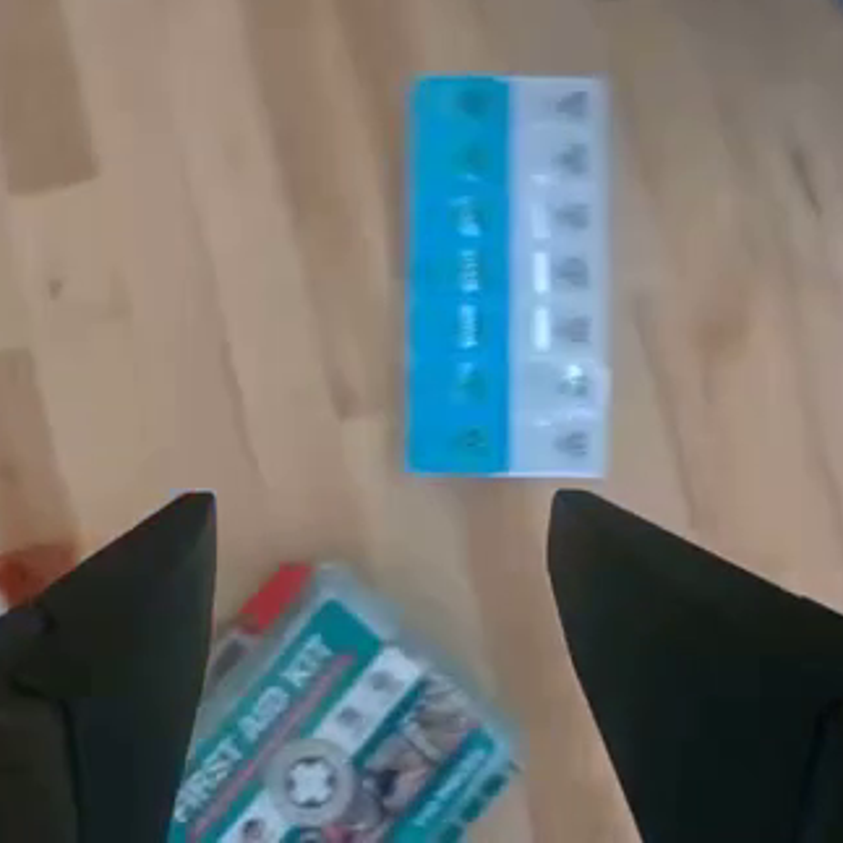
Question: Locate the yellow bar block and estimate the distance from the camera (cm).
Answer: Not in frame.

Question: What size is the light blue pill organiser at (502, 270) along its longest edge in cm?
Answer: 18.4 centimeters.

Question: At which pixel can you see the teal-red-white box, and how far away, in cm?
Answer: (340, 719), 35.7 centimeters

